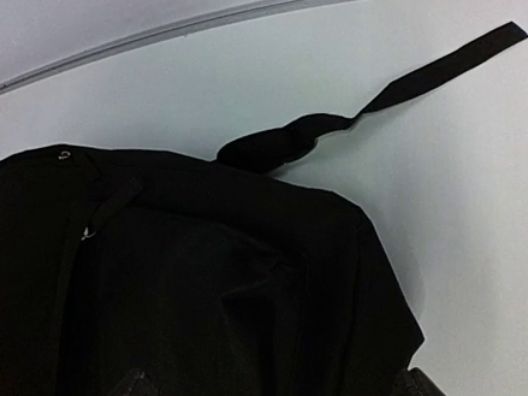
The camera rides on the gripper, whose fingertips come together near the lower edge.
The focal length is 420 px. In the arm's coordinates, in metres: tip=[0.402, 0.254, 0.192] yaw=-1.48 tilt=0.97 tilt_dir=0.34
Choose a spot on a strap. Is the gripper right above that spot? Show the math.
Strap: pixel (390, 90)
Where the gripper would land: (365, 379)
Gap right in the image ≈ 0.028 m
Gap up in the image ≈ 0.228 m
Image right, in the arm's axes = (cos(yaw), sin(yaw)) = (cos(-1.48), sin(-1.48)) = (0.091, -0.996)
Image up, in the arm's axes = (-sin(yaw), cos(yaw)) = (0.996, 0.091)
Move = gap right * image right + gap up * image up = 0.028 * (0.091, -0.996) + 0.228 * (0.996, 0.091) = (0.230, -0.007) m
New position = tip + move = (0.402, 0.254) + (0.230, -0.007) = (0.632, 0.247) m
Length of the move = sqrt(0.230^2 + (-0.007)^2) = 0.230 m
Lined up (within 0.02 m)? 0.230 >= 0.02, so no
